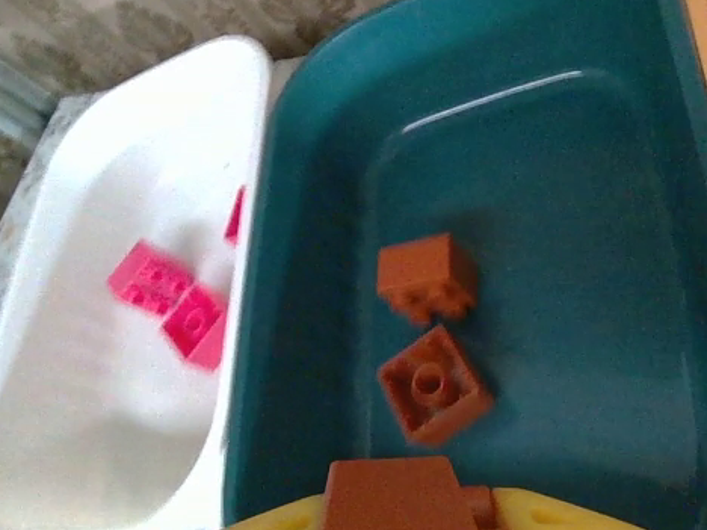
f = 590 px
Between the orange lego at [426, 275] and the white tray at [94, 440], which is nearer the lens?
orange lego
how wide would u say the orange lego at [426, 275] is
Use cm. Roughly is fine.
4
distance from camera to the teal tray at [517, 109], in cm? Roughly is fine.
28
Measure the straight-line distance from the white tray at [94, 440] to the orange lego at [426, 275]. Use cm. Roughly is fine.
22
